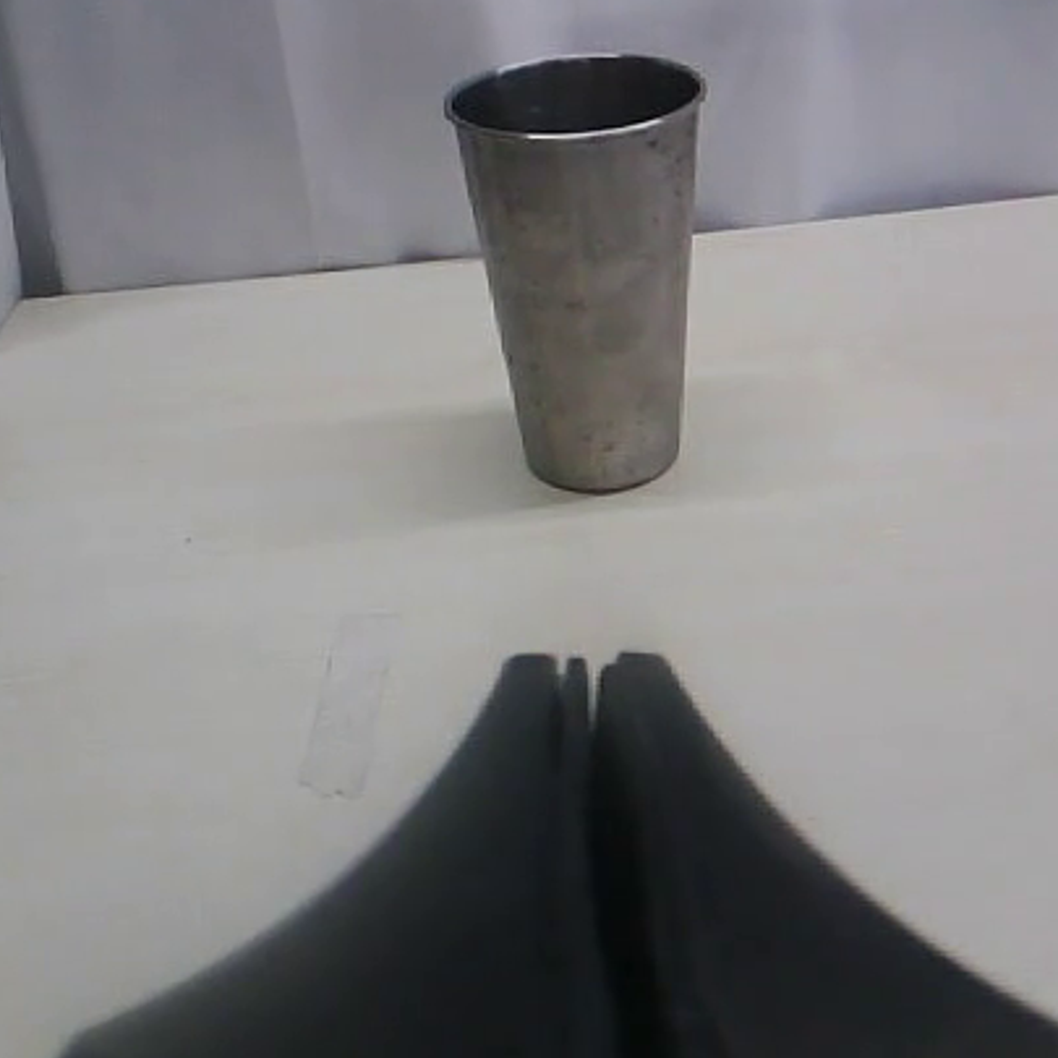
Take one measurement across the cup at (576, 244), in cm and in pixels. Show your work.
Actual size ~ 16.0 cm
Edge pixels: (576, 56), (576, 489)
Size in the image = 489 - 56 = 433 px
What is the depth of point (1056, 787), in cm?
35.8
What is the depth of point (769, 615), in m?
0.429
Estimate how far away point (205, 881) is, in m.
0.350
